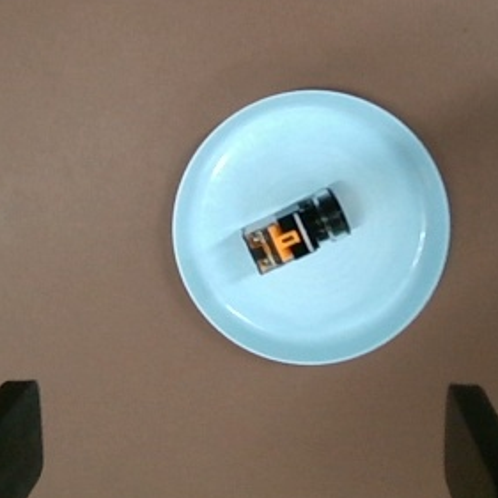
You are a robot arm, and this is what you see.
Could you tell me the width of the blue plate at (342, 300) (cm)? 18.7 cm.
